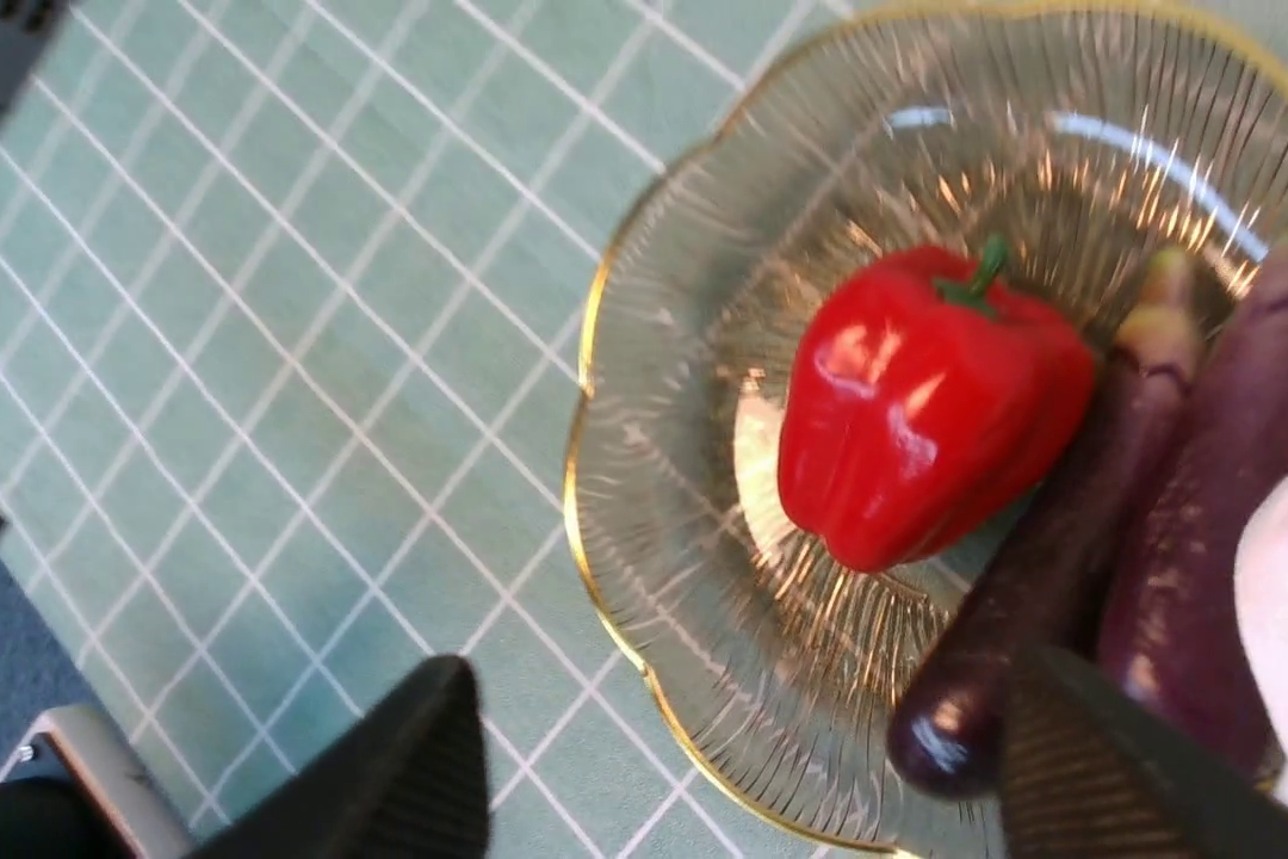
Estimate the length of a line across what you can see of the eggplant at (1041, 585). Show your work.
True span ≈ 13.9 cm
Edge pixels: (924, 791), (1193, 321)
Apparent span = √((1193 - 924)² + (791 - 321)²) = 542 px
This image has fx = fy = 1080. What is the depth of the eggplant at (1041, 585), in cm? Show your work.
Depth = focal length · true span / apparent span = 1080 · 13.9 / 542 = 27.7 cm
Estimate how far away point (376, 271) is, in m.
0.417
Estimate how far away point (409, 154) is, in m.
0.415
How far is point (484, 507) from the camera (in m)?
0.393
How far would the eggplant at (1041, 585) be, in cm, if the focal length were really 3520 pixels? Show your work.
Depth = focal length · true span / apparent span = 3520 · 13.9 / 542 = 90.3 cm
